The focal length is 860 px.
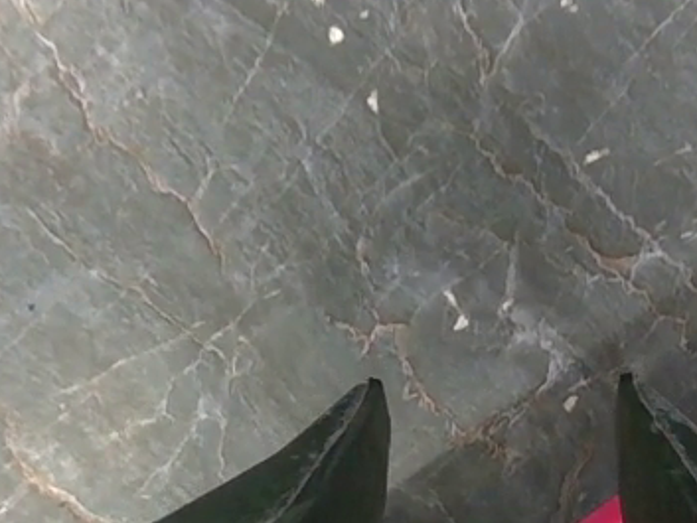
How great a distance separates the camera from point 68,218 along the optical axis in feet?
0.540

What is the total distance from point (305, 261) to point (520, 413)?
0.056 meters

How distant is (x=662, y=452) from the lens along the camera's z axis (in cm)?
9.9

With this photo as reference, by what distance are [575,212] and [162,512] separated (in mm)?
103

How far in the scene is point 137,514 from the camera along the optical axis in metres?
0.178

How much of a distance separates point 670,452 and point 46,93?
0.395ft

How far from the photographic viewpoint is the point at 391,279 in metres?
0.171

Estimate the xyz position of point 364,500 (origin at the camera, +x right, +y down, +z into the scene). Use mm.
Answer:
(2, 32, 113)

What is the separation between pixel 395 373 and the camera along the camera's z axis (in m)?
0.176

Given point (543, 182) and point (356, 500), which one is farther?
point (543, 182)

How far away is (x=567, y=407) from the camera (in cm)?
18.1

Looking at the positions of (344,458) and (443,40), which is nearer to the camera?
(344,458)

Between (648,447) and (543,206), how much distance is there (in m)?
0.076

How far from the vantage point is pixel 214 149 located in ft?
0.537

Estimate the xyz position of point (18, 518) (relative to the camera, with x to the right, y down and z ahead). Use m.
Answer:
(-0.062, 0.050, 0.176)

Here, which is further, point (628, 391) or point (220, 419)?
point (220, 419)

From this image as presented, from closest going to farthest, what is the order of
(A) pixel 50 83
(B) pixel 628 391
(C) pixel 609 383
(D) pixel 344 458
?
(D) pixel 344 458, (B) pixel 628 391, (A) pixel 50 83, (C) pixel 609 383

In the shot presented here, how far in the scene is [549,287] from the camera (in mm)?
174

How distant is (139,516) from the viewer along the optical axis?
178 millimetres

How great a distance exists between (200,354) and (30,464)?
38 mm

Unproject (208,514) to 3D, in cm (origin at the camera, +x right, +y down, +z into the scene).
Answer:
(-1.4, 2.6, 9.0)

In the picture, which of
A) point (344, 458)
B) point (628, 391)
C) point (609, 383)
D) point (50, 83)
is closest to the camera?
point (344, 458)

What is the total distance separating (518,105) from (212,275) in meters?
0.067
